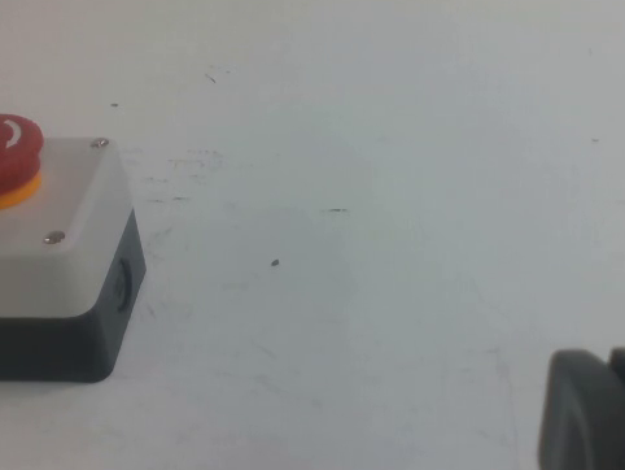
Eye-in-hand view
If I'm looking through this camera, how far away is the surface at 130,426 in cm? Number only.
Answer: 27.6
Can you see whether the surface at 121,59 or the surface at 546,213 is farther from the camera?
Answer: surface at 121,59
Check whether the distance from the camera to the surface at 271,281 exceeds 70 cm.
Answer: no
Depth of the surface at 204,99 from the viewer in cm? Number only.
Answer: 45.7
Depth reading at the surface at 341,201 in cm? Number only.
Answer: 37.4
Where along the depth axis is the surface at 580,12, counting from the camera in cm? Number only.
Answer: 52.1
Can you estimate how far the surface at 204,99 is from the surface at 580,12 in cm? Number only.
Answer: 25.4
